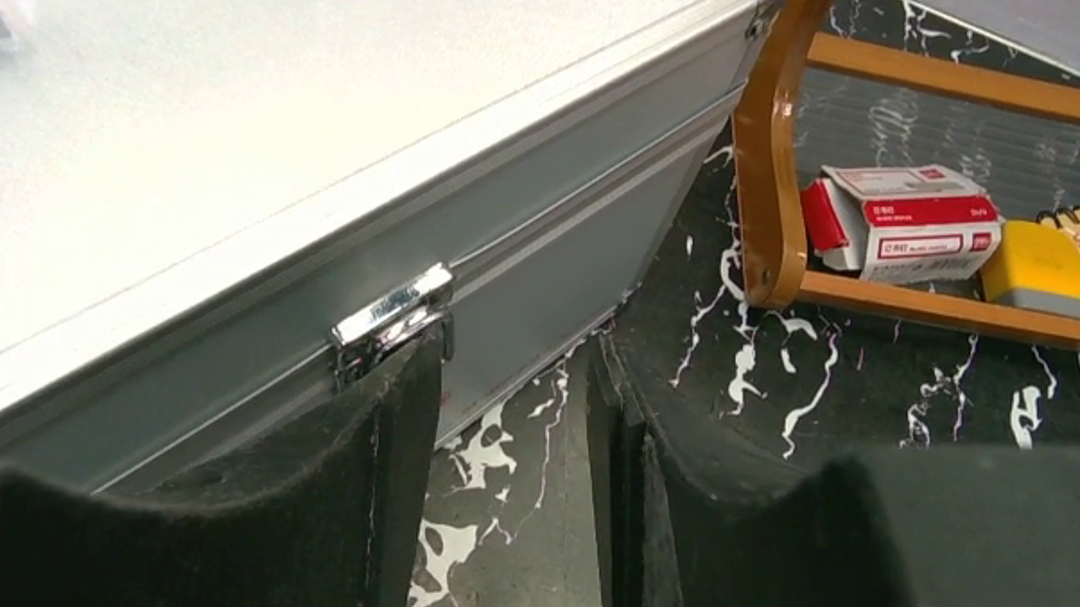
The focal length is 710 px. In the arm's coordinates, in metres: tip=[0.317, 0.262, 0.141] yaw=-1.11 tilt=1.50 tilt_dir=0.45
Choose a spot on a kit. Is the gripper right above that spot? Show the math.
Kit: at (323, 99)
Going straight down, the gripper lands at: (474, 519)
Offset right in the picture ≈ -0.040 m
Offset up in the picture ≈ 0.030 m
Picture right, in the arm's axes = (cos(yaw), sin(yaw)) = (cos(-1.11), sin(-1.11)) = (0.445, -0.896)
Picture up, in the arm's axes = (-sin(yaw), cos(yaw)) = (0.896, 0.445)
Move = offset right × picture right + offset up × picture up = -0.040 × (0.445, -0.896) + 0.030 × (0.896, 0.445) = (0.009, 0.049) m
New position = tip + move = (0.317, 0.262) + (0.009, 0.049) = (0.326, 0.311) m
Length of the move = √(0.009² + 0.049²) = 0.050 m
Lined up (within 0.02 m)? 0.050 ≥ 0.02, so no
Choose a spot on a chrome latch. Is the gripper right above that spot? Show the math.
Chrome latch: at (388, 324)
Going straight down, the gripper lands at: (474, 519)
Offset right in the picture ≈ -0.026 m
Offset up in the picture ≈ 0.004 m
Picture right, in the arm's axes = (cos(yaw), sin(yaw)) = (cos(-1.11), sin(-1.11)) = (0.445, -0.896)
Picture up, in the arm's axes = (-sin(yaw), cos(yaw)) = (0.896, 0.445)
Move = offset right × picture right + offset up × picture up = -0.026 × (0.445, -0.896) + 0.004 × (0.896, 0.445) = (-0.008, 0.025) m
New position = tip + move = (0.317, 0.262) + (-0.008, 0.025) = (0.309, 0.287) m
Length of the move = √((-0.008)² + 0.025²) = 0.026 m
Lined up (within 0.02 m)? 0.026 ≥ 0.02, so no
